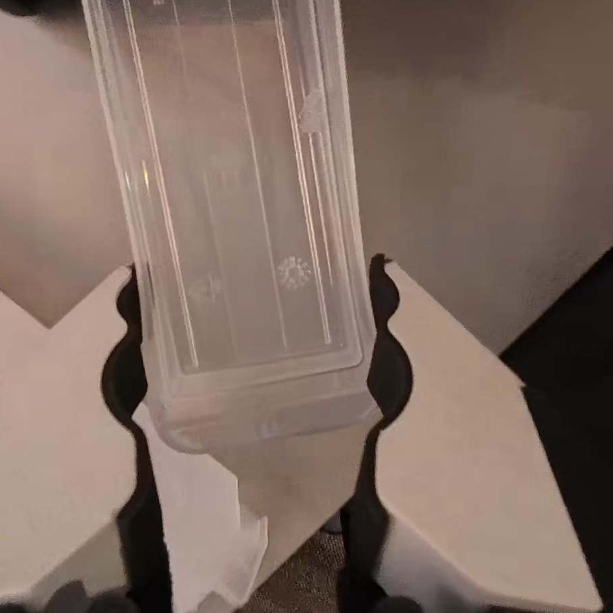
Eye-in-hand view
When you look at this photo, can you tell me which of the two, the spot at pixel (554, 325) or the spot at pixel (382, 502), is positioned farther away from the camera that took it? Answer in a sentence.
It's the spot at pixel (554, 325).
How far is the spot at pixel (130, 479) to the spot at pixel (417, 110)? [cm] Tell me briefly.
Somewhere around 24.2 centimetres.
For this image, determine the depth of the spot at pixel (483, 509). [cm] Answer in a sentence.
It's 7.2 centimetres away.
Depth reading at the spot at pixel (576, 98)? [cm] Tell me briefly.
27.1 centimetres or so.
is the spot at pixel (192, 370) closer than 30 centimetres to the camera
yes
So how far is the spot at pixel (554, 325) from the spot at pixel (483, 509)? [cm] Tell me briefly.
About 25.9 centimetres, straight-line.
